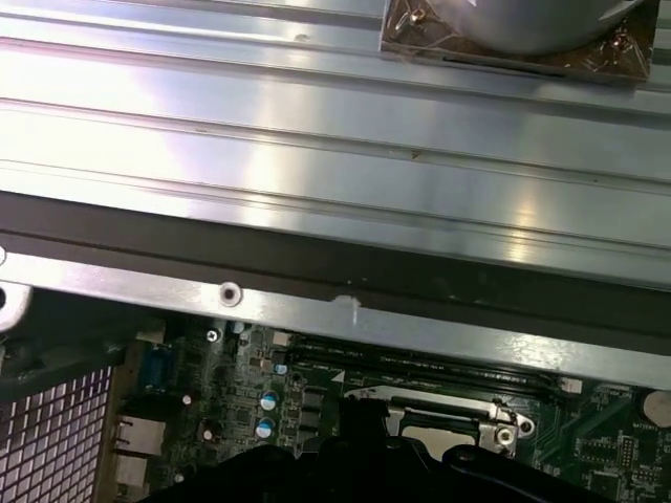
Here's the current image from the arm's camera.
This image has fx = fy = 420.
<question>Of the spot at x=164, y=353 and the spot at x=79, y=231, which has the smaller depth? Use a full sentence.</question>
<answer>Of the spot at x=79, y=231 and the spot at x=164, y=353, the one nearer the lens is the spot at x=79, y=231.</answer>
<question>Check: the spot at x=399, y=413 nearer than 9.2 cm to camera? (yes/no)</question>
<answer>no</answer>
<question>The spot at x=100, y=418 closer than the spot at x=207, y=379? (yes/no)</question>
<answer>yes</answer>
<question>Tell me the distance from the camera to the spot at x=272, y=31. (Unit: cm) Use a full sentence.</question>
<answer>Relative to the camera, the spot at x=272, y=31 sits at a depth of 26.1 cm.</answer>
<question>For this image, determine the depth of the spot at x=231, y=152. (Unit: cm) Use a full sentence.</question>
<answer>From where the picture was taken, the spot at x=231, y=152 is about 25.8 cm away.</answer>
<question>Give me the direct distance from the spot at x=79, y=231 to the spot at x=272, y=31. (Unit: cm) Use a full sentence.</question>
<answer>distance from the spot at x=79, y=231 to the spot at x=272, y=31 is roughly 22.3 cm</answer>
<question>Report the point-to-point distance between the spot at x=164, y=353 and the spot at x=399, y=413. (Unit: cm) Use a full sentence.</question>
<answer>The direct distance between the spot at x=164, y=353 and the spot at x=399, y=413 works out to 13.6 cm.</answer>
